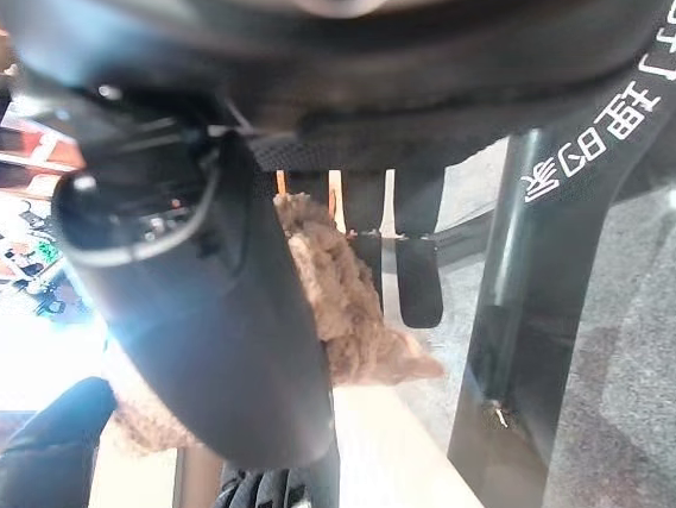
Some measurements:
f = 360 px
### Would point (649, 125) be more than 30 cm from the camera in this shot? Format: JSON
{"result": false}

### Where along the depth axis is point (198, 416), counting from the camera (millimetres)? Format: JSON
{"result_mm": 66}

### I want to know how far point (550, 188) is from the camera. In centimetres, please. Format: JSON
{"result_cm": 24.5}

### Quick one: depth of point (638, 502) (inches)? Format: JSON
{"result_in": 17.8}

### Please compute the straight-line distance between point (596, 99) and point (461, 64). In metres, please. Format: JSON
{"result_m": 0.025}

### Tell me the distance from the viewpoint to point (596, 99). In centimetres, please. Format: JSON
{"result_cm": 5.8}

